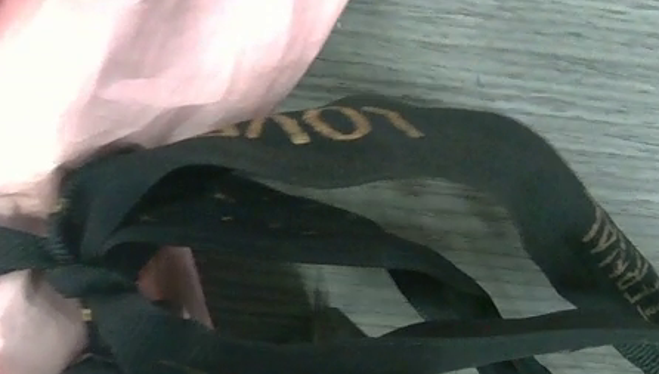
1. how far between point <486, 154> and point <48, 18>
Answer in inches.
About 3.1 inches
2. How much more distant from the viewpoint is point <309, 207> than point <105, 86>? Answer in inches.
About 1.4 inches
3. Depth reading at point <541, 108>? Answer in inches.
About 5.9 inches
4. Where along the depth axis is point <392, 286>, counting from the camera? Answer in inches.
About 5.9 inches
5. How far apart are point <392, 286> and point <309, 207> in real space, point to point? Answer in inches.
About 1.3 inches
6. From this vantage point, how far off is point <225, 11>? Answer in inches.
About 4.1 inches
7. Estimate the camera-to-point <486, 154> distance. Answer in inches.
About 4.9 inches
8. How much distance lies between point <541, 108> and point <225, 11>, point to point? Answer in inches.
About 3.1 inches
